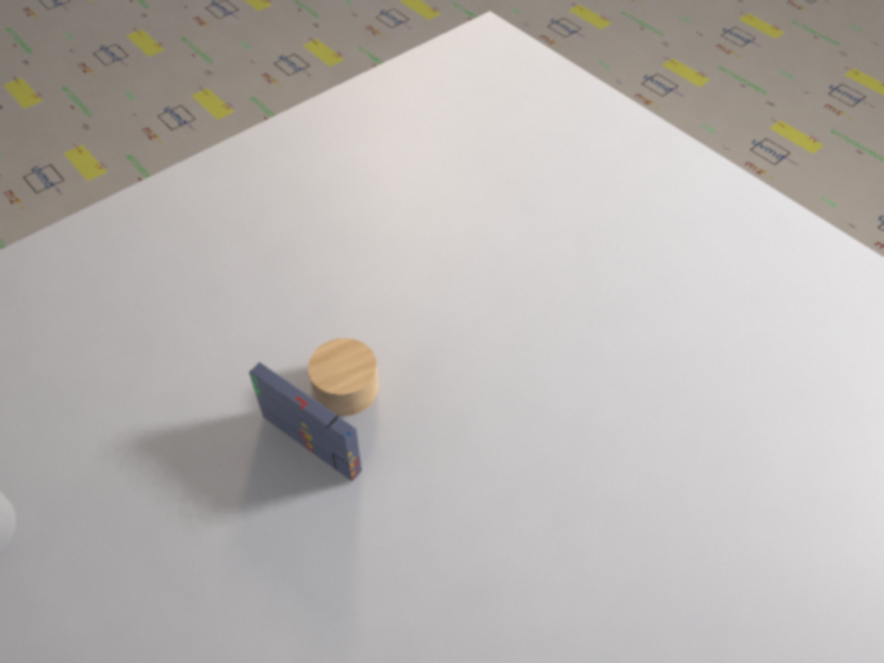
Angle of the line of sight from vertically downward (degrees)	37
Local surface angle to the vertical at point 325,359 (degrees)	90
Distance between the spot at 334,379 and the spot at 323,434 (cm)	4.6
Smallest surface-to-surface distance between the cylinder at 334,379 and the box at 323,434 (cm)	1.7
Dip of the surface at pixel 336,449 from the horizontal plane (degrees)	90
